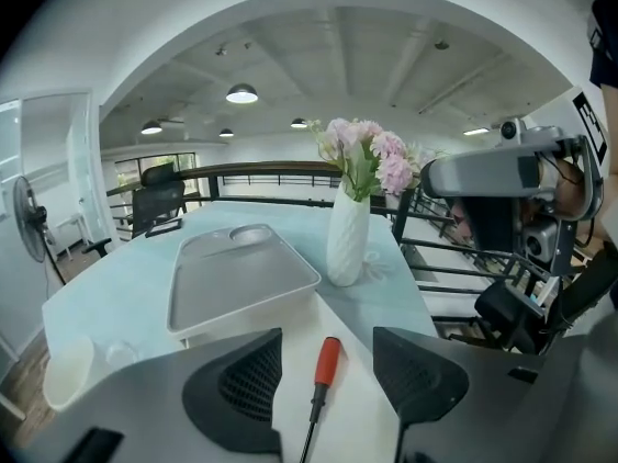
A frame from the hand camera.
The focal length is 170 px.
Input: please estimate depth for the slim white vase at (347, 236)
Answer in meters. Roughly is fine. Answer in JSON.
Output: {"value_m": 0.28}
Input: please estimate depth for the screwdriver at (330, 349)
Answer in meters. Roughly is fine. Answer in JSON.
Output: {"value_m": 0.19}
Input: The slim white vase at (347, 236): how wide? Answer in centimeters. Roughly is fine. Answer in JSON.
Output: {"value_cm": 7}
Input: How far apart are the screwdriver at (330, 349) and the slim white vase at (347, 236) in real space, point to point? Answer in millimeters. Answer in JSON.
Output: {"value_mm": 175}
